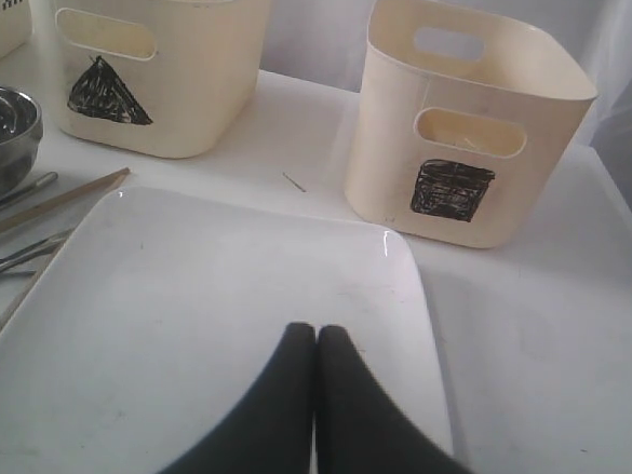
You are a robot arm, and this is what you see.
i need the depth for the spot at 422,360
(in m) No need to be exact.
0.28 metres.
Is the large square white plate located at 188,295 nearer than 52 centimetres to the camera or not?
Yes.
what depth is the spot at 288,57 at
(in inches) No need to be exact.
23 inches.
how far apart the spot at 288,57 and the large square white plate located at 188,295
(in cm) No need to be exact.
37 centimetres.
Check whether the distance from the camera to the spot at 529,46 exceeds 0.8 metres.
No.
